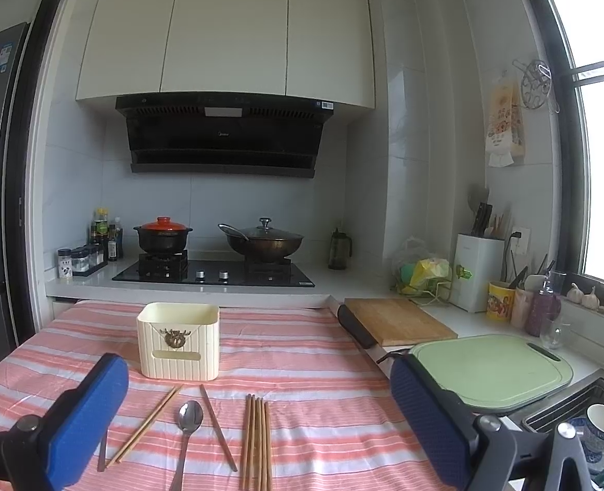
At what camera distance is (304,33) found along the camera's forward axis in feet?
3.747

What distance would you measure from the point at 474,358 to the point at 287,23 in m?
1.362

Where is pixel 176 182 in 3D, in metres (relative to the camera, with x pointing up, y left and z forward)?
(0.321, 0.612, 1.467)

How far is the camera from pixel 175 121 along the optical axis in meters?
1.236

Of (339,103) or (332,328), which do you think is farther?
(339,103)

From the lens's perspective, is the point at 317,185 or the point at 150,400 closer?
the point at 150,400

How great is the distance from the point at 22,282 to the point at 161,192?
82.5cm

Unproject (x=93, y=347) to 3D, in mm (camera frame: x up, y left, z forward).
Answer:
(-240, 486, 605)

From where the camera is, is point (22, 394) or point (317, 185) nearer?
point (22, 394)

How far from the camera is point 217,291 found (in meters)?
1.013

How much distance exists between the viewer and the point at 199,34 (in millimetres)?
1052

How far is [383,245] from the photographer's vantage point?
1.204 metres

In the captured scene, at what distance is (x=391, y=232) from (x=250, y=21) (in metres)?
1.046

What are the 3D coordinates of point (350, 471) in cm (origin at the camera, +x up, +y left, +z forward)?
(-31.4, -8.1, 36.4)

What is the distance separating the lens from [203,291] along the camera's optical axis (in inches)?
39.33

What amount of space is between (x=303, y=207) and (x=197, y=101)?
74.7 centimetres

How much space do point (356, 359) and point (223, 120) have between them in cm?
109.8

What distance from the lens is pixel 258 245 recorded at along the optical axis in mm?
1195

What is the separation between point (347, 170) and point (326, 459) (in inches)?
56.05

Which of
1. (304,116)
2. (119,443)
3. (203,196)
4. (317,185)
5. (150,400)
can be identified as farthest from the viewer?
(317,185)

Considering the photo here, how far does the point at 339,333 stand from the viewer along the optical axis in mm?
882

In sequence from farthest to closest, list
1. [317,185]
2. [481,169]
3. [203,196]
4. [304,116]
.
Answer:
[317,185], [203,196], [304,116], [481,169]

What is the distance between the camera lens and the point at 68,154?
98.9 centimetres
